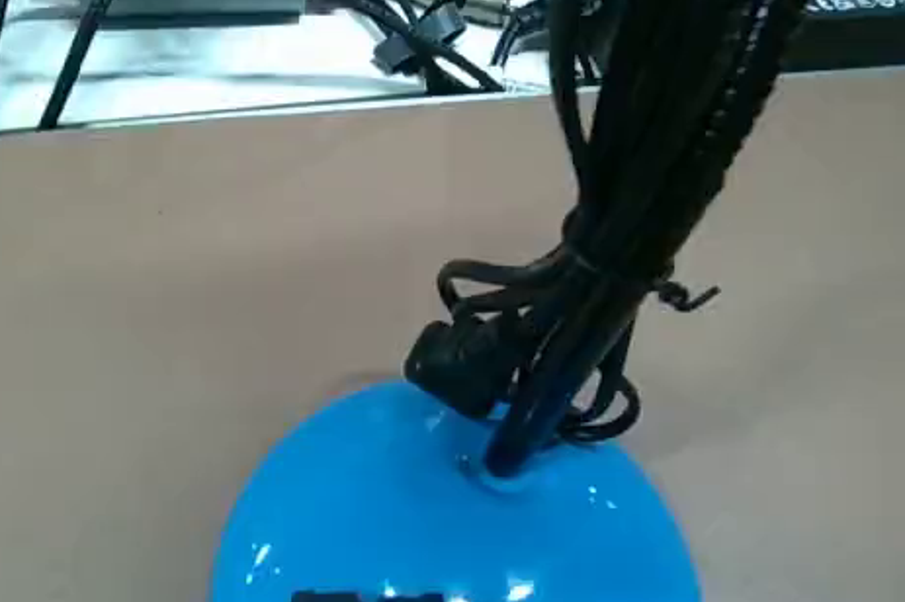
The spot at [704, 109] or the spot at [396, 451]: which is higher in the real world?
The spot at [704, 109].
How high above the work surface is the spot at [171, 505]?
0.0 centimeters.
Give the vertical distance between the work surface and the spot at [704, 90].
14.7 centimeters.
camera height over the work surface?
21.6 centimeters.
